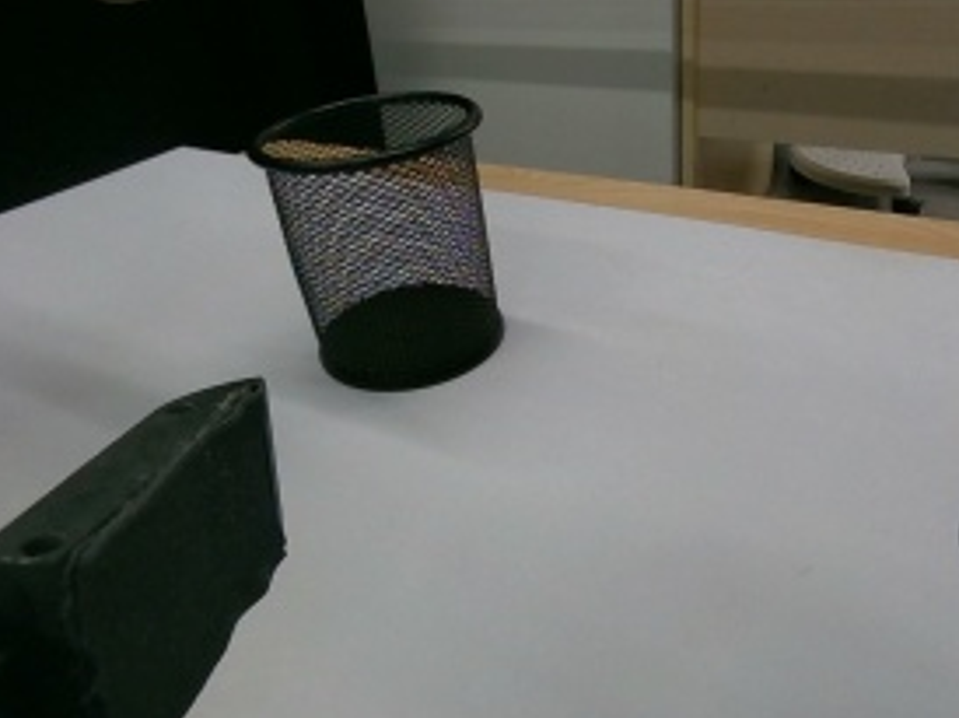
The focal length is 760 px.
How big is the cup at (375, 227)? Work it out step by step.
Real size ≈ 12.6 cm
Edges: (362, 100), (392, 389)
Size in the image = sqrt((392 - 362)^2 + (389 - 100)^2) = 291 px
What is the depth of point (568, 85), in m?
1.558
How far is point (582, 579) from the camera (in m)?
0.223
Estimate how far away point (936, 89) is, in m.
1.258
